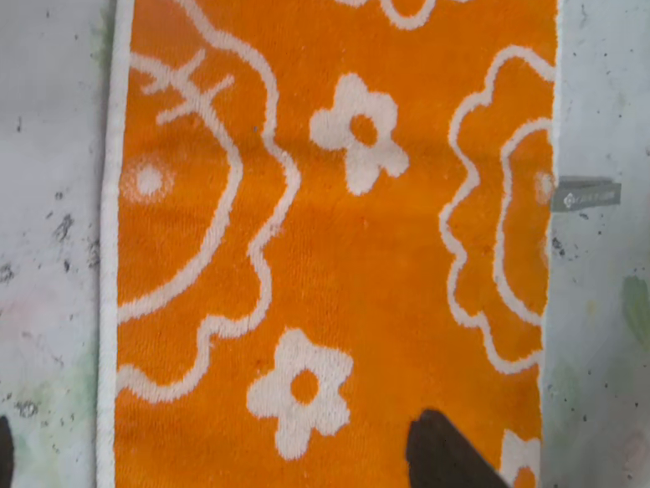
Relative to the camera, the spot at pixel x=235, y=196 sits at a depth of 23.0 cm.
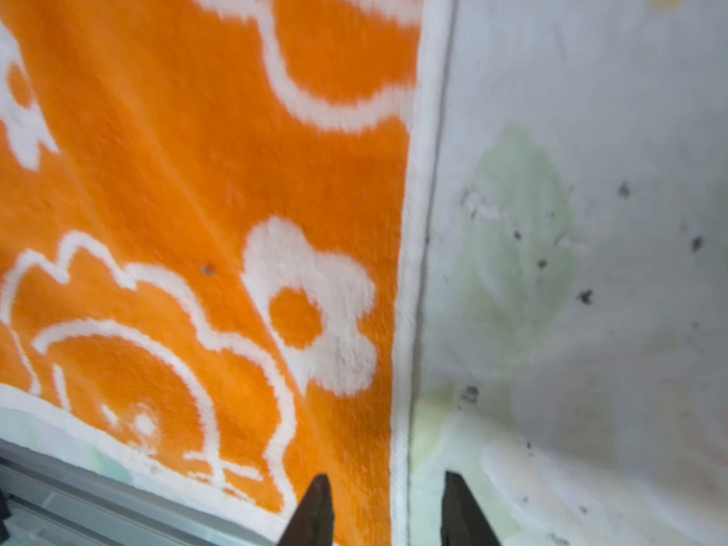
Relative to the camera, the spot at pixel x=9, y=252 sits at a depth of 18.3 cm.
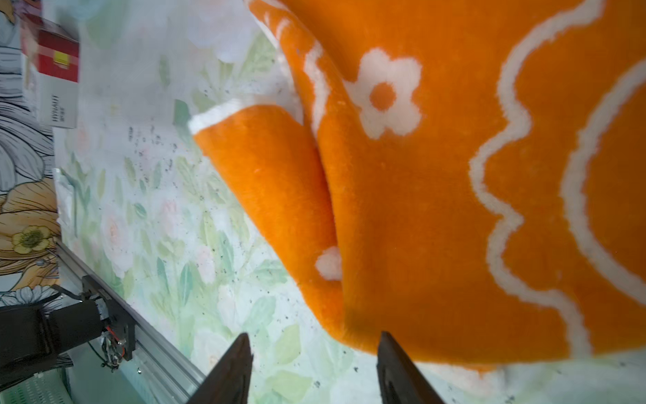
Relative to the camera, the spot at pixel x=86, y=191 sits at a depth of 39.5 cm.
